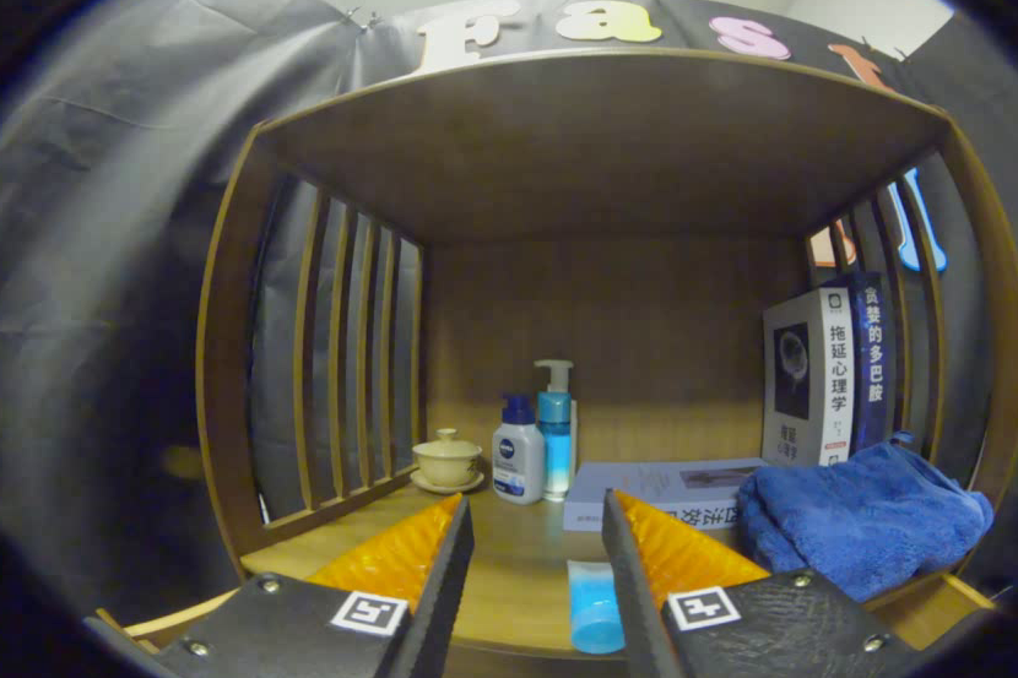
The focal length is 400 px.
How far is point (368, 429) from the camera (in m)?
0.420
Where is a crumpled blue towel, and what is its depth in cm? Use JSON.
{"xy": [857, 520], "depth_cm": 17.6}
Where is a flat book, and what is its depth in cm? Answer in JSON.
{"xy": [661, 489], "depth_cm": 37.0}
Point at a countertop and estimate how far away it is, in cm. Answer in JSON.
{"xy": [508, 575], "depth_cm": 25.6}
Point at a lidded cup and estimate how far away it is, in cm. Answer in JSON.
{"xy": [447, 459], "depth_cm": 42.5}
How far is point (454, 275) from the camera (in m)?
0.570
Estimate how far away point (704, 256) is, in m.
0.520
